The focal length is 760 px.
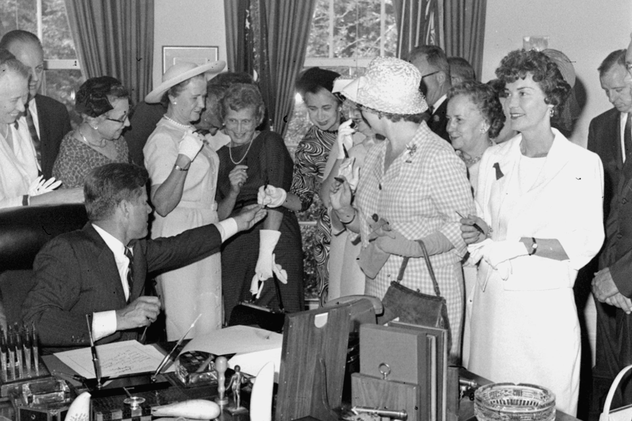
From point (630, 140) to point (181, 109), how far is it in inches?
91.1

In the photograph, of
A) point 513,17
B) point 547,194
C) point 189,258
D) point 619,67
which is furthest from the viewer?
point 513,17

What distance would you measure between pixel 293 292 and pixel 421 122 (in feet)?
4.88

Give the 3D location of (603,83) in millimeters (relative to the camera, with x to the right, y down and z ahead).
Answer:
(1481, -654, 3930)

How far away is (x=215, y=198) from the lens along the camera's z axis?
161 inches

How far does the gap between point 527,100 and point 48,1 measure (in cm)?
420

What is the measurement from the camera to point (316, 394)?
1798 mm

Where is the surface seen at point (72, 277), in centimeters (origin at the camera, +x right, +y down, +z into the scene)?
(-81, 22, 254)

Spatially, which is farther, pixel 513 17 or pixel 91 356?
pixel 513 17

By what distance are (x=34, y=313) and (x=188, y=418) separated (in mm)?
889

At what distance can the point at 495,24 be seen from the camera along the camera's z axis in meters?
5.63

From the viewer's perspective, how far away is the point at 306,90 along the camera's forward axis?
4.14 m

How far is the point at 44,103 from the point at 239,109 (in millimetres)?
1001

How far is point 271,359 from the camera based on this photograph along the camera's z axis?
7.04ft

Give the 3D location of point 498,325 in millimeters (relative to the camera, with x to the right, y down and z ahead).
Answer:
(661, 415, 2766)

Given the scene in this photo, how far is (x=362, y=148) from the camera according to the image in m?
3.73

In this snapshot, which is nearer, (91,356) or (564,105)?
(91,356)

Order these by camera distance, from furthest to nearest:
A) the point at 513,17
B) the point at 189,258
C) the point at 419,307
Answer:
the point at 513,17 → the point at 189,258 → the point at 419,307

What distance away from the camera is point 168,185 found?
3.66 m

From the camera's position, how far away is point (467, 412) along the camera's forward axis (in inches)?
74.4

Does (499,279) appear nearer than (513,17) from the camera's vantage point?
Yes

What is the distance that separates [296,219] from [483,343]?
5.34 feet

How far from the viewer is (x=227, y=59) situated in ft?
18.6
